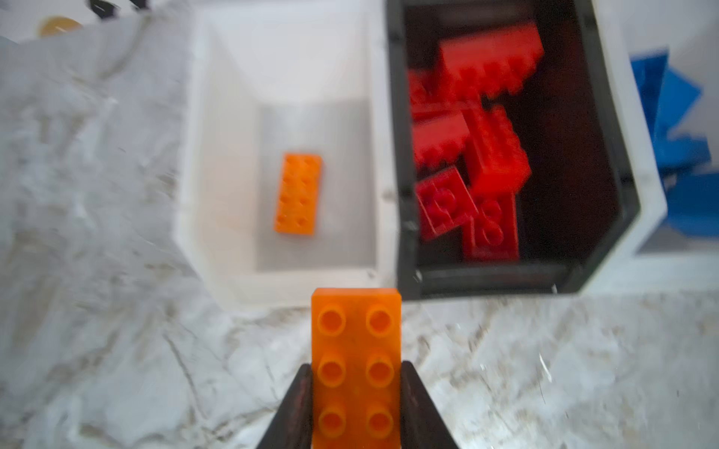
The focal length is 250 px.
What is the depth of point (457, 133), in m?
0.186
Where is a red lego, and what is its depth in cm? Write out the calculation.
Location: (448, 209)
Endpoints: (427, 178), (452, 229)
Size in the image = √((452 − 427)² + (229 − 178)²) = 57 px
Real size ≈ 3.6 cm
Depth = focal length × real size ÷ size in the image = 250 × 3.6 ÷ 57 = 15.8 cm
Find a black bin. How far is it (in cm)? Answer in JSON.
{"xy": [578, 201], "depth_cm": 15.5}
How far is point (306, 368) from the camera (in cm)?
9.0
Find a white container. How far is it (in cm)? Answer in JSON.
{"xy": [290, 73], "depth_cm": 20.2}
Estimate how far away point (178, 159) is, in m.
0.231
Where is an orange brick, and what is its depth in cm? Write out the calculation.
Location: (355, 315)
Endpoints: (312, 368), (400, 368)
Size in the image = 400 − 312 = 88 px
Real size ≈ 3.0 cm
Depth = focal length × real size ÷ size in the image = 250 × 3.0 ÷ 88 = 8.5 cm
